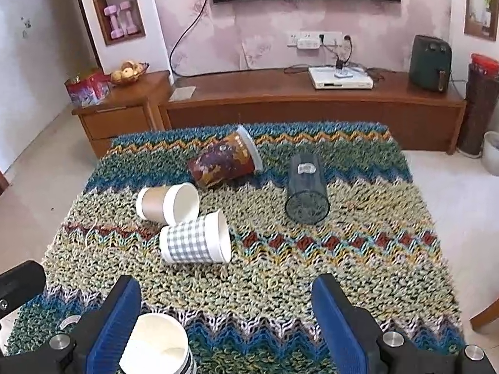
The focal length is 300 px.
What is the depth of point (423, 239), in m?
0.39
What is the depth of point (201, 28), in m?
1.59
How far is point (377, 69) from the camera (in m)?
1.59
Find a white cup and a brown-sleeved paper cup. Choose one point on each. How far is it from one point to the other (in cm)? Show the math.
White cup: pixel (202, 239), depth ≈ 38.2 cm
Brown-sleeved paper cup: pixel (232, 158), depth ≈ 50.1 cm
Offset across the image ≈ 12.7 cm
Depth offset = 50.1 - 38.2 = 11.9 cm
Distance = sqrt(offset across the image^2 + depth offset^2) = sqrt(12.7^2 + 11.9^2) = 17.4 cm
